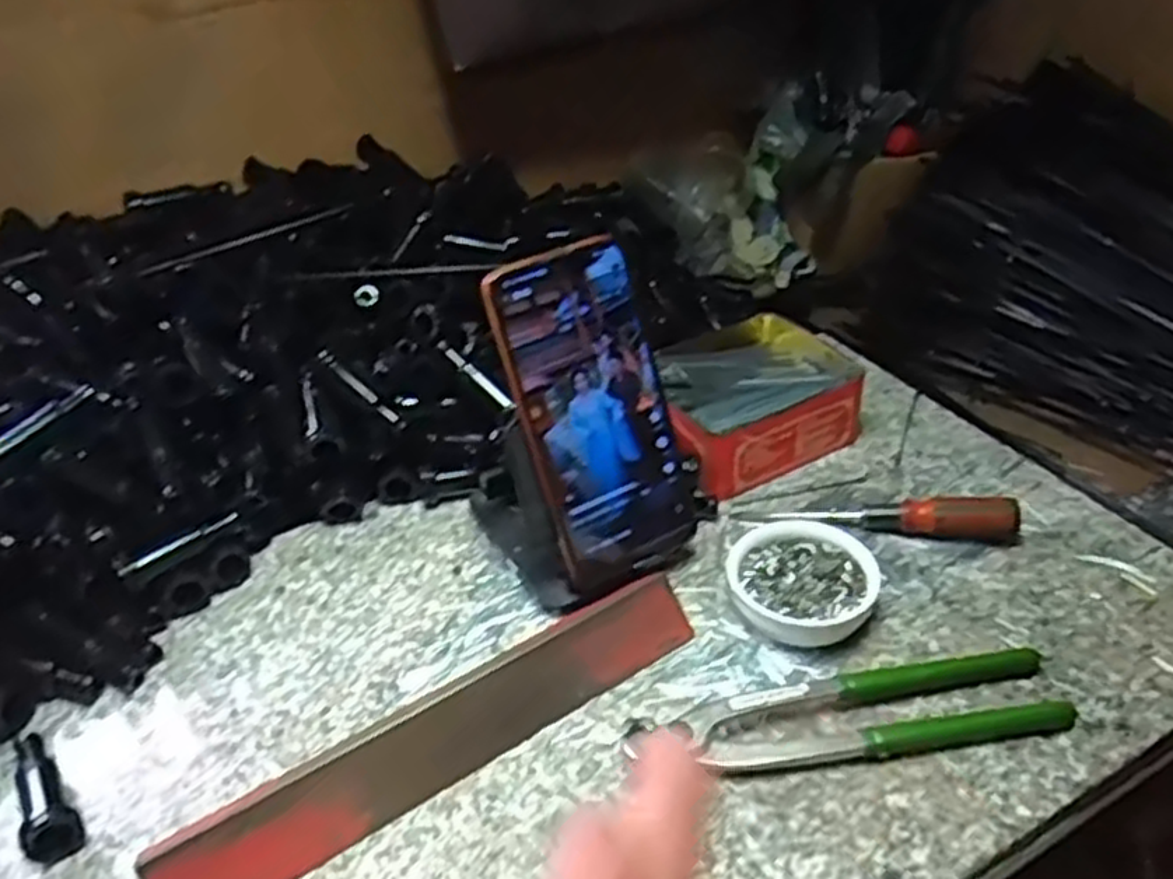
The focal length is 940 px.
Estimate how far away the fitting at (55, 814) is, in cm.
40.4
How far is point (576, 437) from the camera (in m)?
0.462
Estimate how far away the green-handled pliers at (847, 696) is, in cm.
42.1
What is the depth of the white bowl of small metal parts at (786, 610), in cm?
47.3
